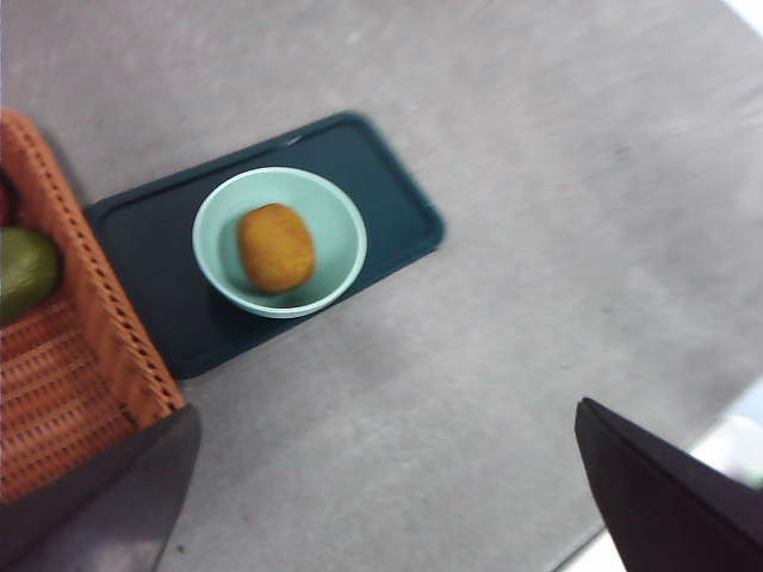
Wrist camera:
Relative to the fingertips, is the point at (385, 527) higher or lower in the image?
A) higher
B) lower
B) lower
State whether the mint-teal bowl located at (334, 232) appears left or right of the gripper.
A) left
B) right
A) left
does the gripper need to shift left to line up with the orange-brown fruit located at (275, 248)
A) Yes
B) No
A) Yes
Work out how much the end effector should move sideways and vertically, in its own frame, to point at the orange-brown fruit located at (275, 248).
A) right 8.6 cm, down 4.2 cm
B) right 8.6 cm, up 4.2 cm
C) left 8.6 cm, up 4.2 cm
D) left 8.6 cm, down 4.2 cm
D) left 8.6 cm, down 4.2 cm
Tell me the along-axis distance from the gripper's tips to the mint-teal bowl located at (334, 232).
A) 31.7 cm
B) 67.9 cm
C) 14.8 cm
A) 31.7 cm
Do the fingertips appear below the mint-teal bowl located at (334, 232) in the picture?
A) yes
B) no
A) yes
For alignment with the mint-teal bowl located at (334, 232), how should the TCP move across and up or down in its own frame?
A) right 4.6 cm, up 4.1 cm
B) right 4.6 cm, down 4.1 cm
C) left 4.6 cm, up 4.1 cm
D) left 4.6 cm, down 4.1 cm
D) left 4.6 cm, down 4.1 cm
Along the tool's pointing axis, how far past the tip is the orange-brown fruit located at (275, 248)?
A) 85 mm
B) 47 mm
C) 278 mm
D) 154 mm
C) 278 mm
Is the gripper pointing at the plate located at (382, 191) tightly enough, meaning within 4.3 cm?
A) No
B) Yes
B) Yes
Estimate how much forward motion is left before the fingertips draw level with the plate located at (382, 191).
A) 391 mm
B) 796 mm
A) 391 mm
